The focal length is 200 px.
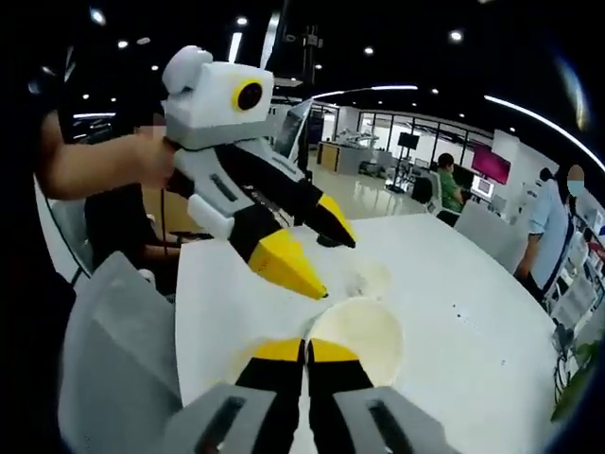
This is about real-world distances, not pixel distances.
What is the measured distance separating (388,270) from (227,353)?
0.336 m

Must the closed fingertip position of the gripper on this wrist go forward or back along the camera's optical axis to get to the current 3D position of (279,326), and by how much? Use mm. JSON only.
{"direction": "forward", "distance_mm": 205}

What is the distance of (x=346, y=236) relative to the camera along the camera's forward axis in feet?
0.529

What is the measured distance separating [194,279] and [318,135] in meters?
5.823

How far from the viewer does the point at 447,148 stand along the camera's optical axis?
11.601 feet

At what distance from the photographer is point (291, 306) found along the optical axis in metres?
0.375

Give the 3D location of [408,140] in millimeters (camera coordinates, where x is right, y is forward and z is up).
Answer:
(2080, 3164, 2007)

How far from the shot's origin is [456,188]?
5.055 feet

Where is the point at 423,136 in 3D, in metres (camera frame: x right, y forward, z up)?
(3.104, 3.955, 2.737)

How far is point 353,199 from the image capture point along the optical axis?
10.476 feet

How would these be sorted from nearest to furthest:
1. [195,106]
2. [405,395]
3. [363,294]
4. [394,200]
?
[195,106] < [405,395] < [363,294] < [394,200]

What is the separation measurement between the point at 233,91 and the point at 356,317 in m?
0.161

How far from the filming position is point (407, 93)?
3.263 meters

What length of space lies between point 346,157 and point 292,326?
4858 millimetres

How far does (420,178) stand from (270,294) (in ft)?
12.811

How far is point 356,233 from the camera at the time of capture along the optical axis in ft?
2.176

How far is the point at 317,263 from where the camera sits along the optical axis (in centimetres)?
50.0

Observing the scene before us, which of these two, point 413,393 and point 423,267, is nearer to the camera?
point 413,393

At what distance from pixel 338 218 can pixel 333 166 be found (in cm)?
498.5

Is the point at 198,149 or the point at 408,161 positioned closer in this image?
the point at 198,149

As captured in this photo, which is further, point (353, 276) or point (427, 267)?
point (427, 267)

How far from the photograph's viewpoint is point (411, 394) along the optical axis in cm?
21.8

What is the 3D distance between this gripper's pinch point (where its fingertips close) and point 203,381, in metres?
0.246

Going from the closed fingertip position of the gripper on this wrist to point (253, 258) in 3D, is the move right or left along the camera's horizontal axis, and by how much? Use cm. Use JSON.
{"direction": "left", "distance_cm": 3.9}

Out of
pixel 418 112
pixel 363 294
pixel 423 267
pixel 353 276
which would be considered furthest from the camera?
pixel 418 112

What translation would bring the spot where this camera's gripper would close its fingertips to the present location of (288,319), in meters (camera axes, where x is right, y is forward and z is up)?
(-0.040, 0.221, -0.089)

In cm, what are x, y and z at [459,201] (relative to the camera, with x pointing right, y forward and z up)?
(165.7, 159.8, 42.1)
